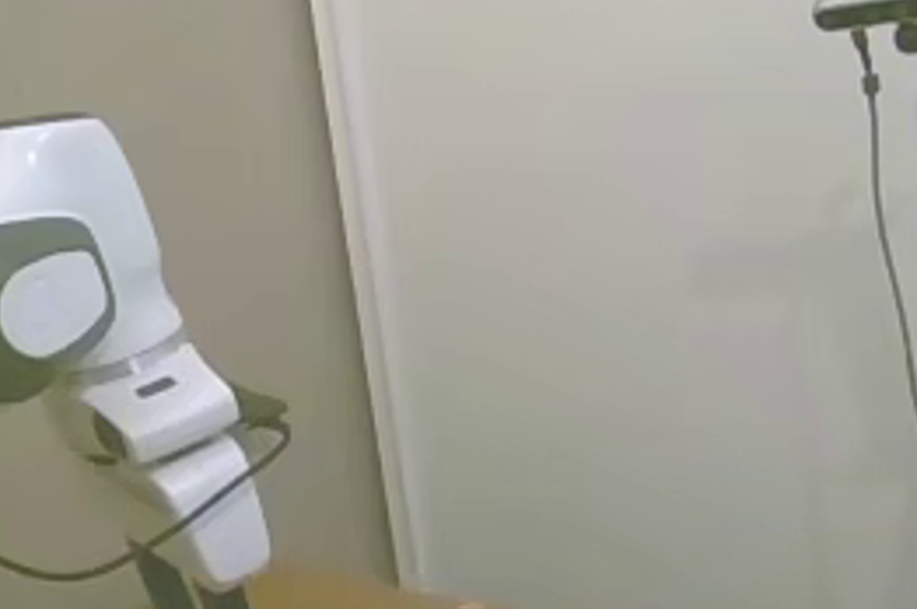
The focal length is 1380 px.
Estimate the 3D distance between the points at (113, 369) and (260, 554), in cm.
12.6
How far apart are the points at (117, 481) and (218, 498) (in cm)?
11.7
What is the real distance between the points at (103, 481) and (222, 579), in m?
0.148
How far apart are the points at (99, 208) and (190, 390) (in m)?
0.105
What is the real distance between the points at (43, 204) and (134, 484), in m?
0.178
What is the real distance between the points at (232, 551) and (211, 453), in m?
0.053
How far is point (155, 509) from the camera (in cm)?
75.9
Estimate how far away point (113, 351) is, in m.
0.728
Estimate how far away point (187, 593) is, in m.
0.859
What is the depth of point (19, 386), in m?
0.655
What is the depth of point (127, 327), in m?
0.730
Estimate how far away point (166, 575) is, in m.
0.849
